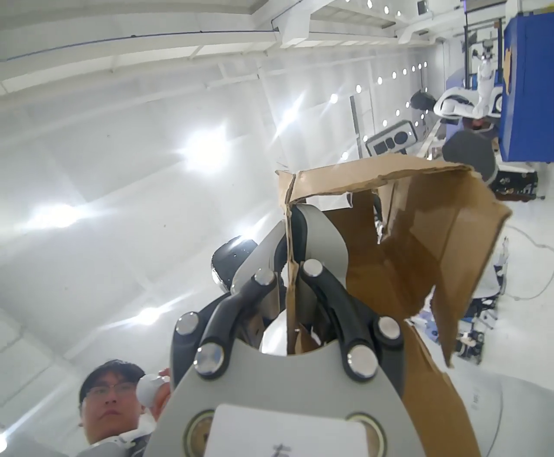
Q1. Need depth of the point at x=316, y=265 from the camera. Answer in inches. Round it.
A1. 3 in.

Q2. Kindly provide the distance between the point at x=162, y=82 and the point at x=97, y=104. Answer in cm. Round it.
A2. 101 cm.

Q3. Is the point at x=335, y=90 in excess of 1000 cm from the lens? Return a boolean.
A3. False

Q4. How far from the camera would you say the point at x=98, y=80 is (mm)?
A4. 2675 mm.

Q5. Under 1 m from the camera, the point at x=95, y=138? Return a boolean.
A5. False

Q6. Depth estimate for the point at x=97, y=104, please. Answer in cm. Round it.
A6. 271 cm.

